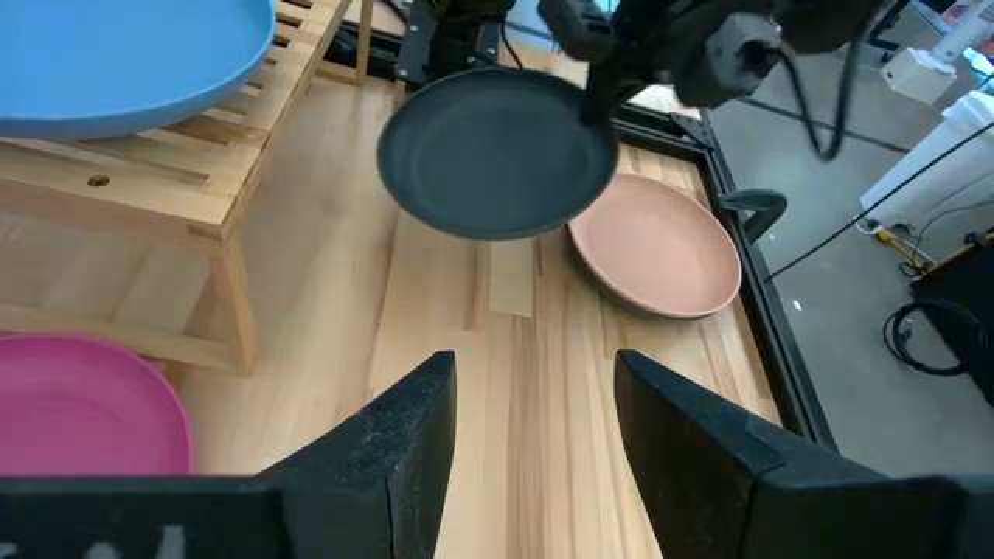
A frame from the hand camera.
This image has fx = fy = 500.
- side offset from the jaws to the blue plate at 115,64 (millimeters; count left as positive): 208
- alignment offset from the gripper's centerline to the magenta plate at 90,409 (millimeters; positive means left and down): [264, 129]
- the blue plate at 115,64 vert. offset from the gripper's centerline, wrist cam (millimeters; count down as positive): -71
